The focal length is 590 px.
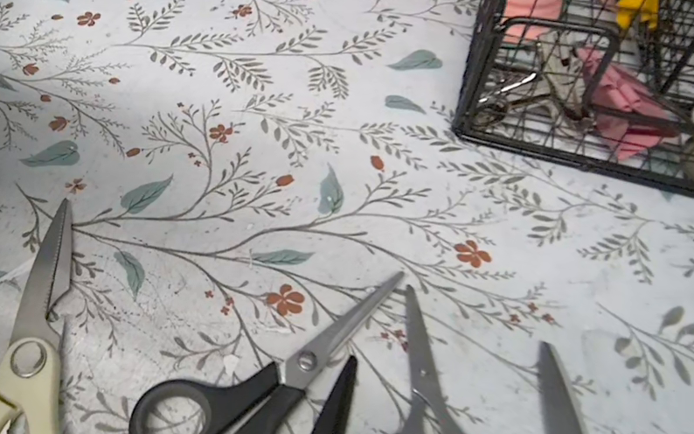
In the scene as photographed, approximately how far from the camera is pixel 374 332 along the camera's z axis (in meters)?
0.27

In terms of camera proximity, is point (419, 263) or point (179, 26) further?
point (179, 26)

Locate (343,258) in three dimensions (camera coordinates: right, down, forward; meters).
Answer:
(-0.005, 0.018, 0.295)

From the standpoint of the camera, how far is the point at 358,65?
384 millimetres

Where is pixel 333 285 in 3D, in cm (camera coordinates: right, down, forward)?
(-0.9, 2.9, 28.5)

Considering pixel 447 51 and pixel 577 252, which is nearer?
pixel 577 252

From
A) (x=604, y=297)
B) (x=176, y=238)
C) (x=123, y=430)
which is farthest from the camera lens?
(x=604, y=297)

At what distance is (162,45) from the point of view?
1.217ft

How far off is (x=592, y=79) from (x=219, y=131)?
17.7 cm

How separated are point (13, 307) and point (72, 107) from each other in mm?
132

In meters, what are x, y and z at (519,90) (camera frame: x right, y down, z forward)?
(0.080, -0.060, 0.343)

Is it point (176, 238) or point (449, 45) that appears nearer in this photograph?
point (176, 238)

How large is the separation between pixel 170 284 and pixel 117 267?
0.090 feet

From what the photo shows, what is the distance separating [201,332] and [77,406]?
0.06 m

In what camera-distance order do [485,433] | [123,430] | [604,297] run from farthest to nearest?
1. [604,297]
2. [485,433]
3. [123,430]

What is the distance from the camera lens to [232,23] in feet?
1.29

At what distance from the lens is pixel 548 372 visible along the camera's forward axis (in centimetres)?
27.7

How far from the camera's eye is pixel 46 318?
0.24 meters

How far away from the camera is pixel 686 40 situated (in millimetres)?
434

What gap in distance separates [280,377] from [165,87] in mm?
187

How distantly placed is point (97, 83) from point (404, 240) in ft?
0.66

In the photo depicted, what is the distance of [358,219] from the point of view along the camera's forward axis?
310 mm

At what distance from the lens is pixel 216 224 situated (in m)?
0.29
